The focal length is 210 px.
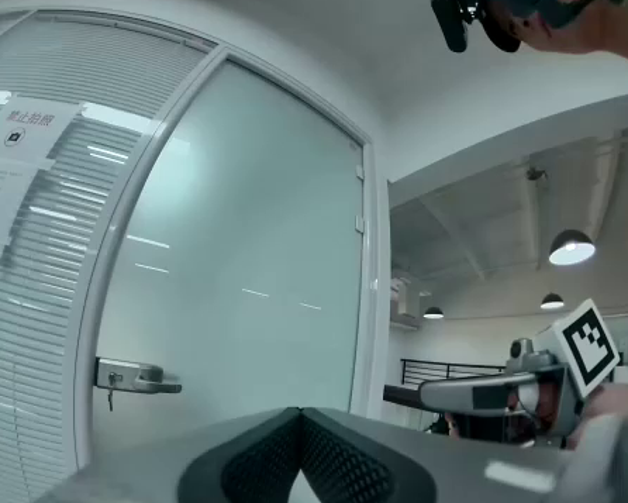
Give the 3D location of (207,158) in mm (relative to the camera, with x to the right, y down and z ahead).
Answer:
(-341, -322, 650)

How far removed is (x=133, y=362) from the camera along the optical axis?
0.36 metres

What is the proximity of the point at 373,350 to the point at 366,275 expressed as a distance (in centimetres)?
33.3

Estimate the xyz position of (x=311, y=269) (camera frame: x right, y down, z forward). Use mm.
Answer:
(-7, 68, 804)

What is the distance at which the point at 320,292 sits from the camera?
0.80 meters

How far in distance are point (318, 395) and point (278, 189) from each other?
788mm

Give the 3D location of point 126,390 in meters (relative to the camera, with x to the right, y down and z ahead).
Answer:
(-0.454, 0.317, 0.322)

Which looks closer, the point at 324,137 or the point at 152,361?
the point at 152,361

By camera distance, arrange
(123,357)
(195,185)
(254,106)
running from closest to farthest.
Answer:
(123,357), (195,185), (254,106)

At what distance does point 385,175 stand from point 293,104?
0.64 meters

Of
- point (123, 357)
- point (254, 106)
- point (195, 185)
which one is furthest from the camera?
point (254, 106)

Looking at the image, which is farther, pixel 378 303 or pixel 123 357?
pixel 378 303

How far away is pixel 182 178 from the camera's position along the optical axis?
578mm

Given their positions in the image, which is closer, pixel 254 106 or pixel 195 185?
pixel 195 185

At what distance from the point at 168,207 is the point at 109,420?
23.43 inches

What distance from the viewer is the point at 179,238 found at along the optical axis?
532 mm

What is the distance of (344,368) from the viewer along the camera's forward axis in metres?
0.77

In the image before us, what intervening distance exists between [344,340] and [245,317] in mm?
429

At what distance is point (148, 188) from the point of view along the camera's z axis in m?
0.51

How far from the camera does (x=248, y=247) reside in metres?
0.66

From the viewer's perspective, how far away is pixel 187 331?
1.564 feet

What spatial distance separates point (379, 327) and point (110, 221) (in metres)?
1.01

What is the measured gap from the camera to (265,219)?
73.3 cm
